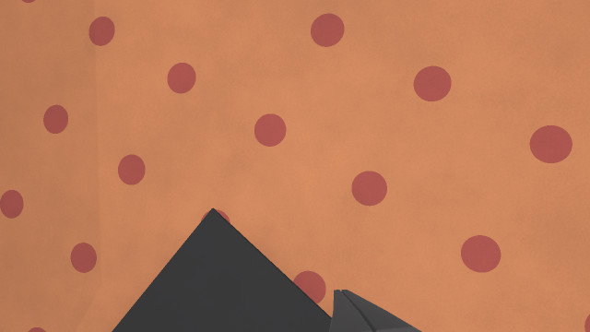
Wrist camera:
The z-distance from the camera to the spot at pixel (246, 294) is 18 cm.
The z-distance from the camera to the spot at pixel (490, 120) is 16 cm.
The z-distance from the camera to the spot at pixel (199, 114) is 19 cm.
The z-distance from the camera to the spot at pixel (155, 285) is 19 cm.
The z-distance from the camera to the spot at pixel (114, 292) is 20 cm.
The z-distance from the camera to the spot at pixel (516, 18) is 16 cm.
